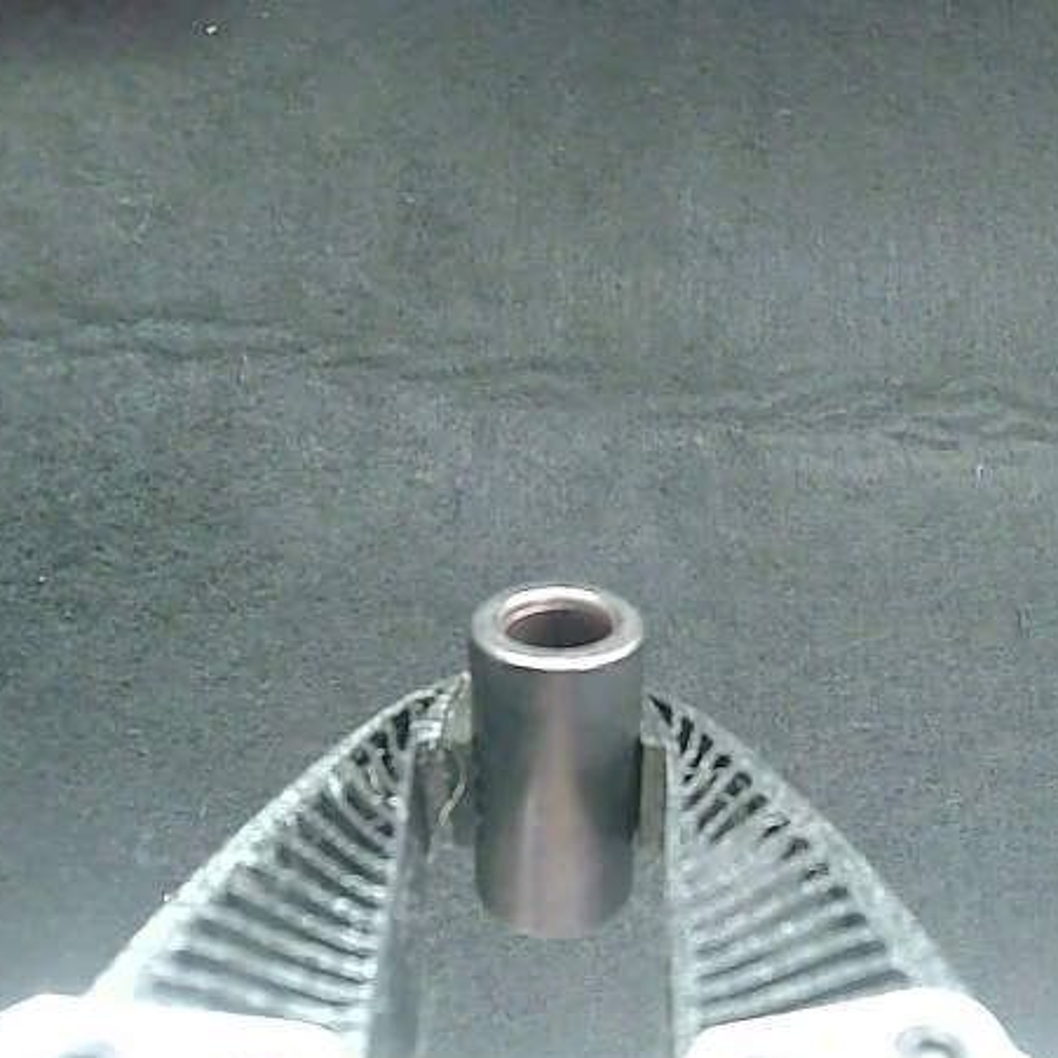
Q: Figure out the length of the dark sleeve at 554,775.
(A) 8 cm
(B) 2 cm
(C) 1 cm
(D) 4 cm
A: (D)
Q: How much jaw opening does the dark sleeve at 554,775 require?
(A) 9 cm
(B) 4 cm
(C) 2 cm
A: (C)
